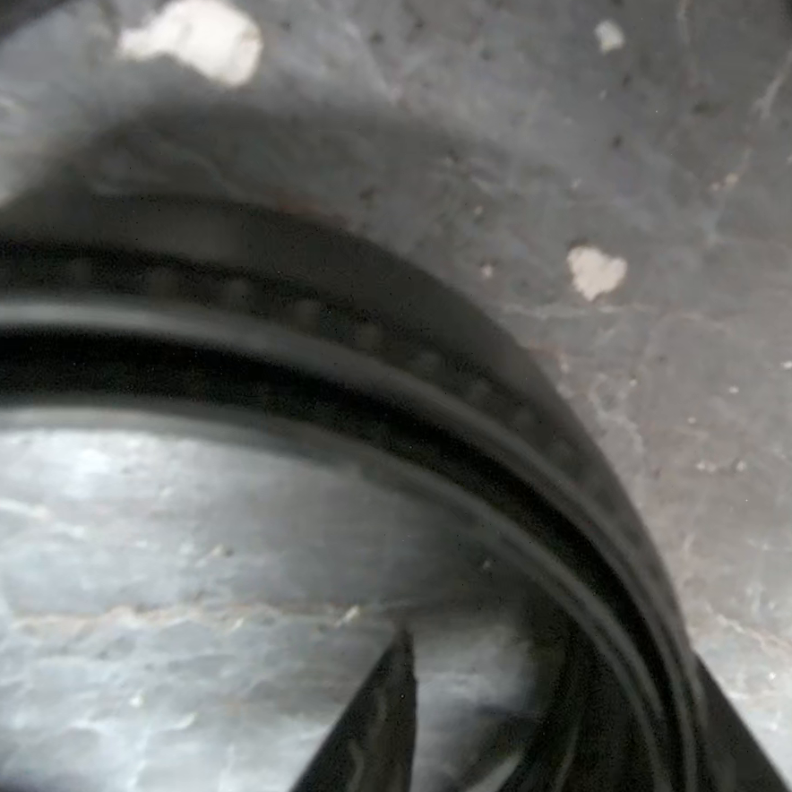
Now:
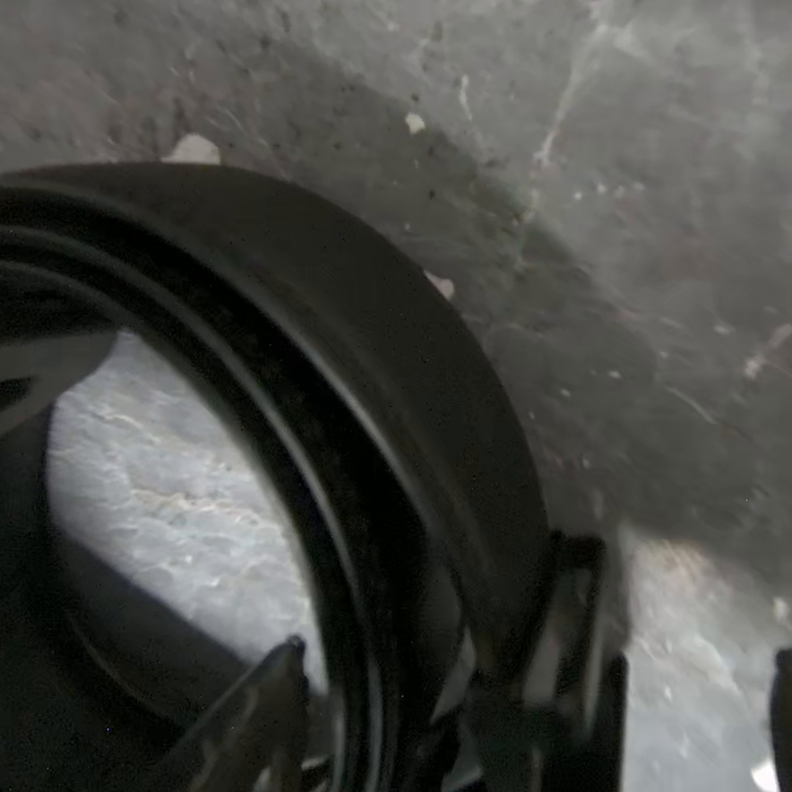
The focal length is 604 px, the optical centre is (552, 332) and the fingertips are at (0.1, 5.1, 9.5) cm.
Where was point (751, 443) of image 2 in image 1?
out of view
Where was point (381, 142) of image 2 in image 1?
[555, 58]
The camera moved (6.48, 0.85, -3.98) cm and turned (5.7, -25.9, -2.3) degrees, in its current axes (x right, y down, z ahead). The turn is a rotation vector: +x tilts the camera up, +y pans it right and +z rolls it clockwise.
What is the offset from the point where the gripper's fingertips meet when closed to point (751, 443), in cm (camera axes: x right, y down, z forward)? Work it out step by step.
Match in image 1: out of view, so can't triangulate
Depth: about 10.7 cm
Right of the camera: about 3.5 cm
Down from the camera: about 1.8 cm
From the fingertips = (right, down, depth) - fingertips = (3.5, 1.8, 10.7) - (0.1, 5.1, 9.5) = (3.4, -3.3, 1.2) cm
Is that point where the fingertips would close? no
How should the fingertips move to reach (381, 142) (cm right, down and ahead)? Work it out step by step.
Match in image 1: (555, 58)
Lens distortion: small
Corrected for the turn = (555, 58) rotated by (-5.7, 25.9, 2.3) degrees = (854, 108)
Disparity in x = 854 - 381 = 473 px
Pixels from centre = 854 - 552 = 302 px
Depth = (focal length * move right - pixels from centre * move ahead) / disparity = (604 * 6.48 - 302 * (-3.98)) / 473 = (3913.92 - (-1201.96)) / 473 = 5115.88 / 473 = 10.8 cm
Right of the camera: about -3.1 cm
Down from the camera: about -3.2 cm
From the fingertips = (right, down, depth) - fingertips = (-3.1, -3.2, 10.8) - (0.1, 5.1, 9.5) = (-3.2, -8.3, 1.3) cm
Is that point where the fingertips would close? no
